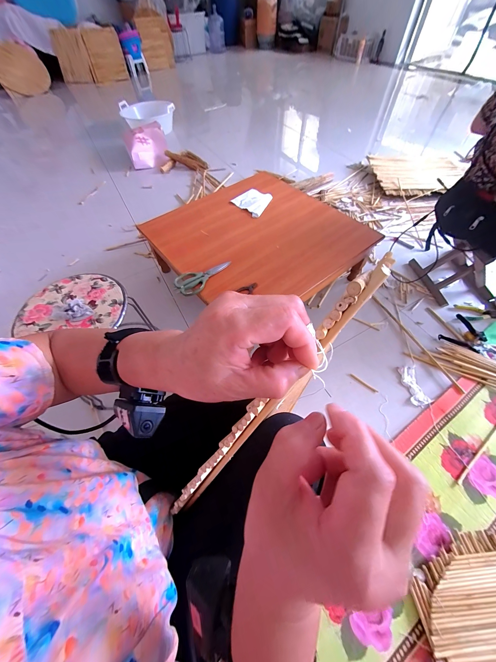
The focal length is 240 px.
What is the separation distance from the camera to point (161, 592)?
24.4 centimetres

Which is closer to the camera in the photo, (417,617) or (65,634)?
(65,634)

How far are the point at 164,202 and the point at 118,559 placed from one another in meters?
2.002

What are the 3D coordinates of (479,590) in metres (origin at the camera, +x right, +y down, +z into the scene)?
(0.499, 0.561, 0.509)

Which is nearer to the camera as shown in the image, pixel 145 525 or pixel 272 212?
pixel 145 525

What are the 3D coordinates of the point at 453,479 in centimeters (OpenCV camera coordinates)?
(55.3, 39.9, 63.5)

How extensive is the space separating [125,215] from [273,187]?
1.326 meters

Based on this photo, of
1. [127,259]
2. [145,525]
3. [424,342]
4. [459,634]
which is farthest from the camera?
[127,259]

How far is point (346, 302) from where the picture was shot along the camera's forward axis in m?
0.171

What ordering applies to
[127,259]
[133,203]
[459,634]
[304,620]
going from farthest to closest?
[133,203]
[127,259]
[459,634]
[304,620]

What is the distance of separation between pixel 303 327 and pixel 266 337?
0.077 feet

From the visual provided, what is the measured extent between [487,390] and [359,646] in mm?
760

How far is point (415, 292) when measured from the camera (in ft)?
3.324

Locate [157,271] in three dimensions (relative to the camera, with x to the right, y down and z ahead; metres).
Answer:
(-0.442, -0.291, 1.157)

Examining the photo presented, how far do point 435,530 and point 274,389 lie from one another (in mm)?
758

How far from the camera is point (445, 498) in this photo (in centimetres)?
60.7

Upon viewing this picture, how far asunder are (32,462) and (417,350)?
1039 mm

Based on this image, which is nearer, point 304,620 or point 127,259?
point 304,620

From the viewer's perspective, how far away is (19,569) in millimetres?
153

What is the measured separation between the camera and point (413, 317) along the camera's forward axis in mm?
944

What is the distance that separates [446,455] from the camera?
0.666 m

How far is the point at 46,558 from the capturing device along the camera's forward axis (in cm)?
17.3

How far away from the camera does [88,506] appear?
244 millimetres
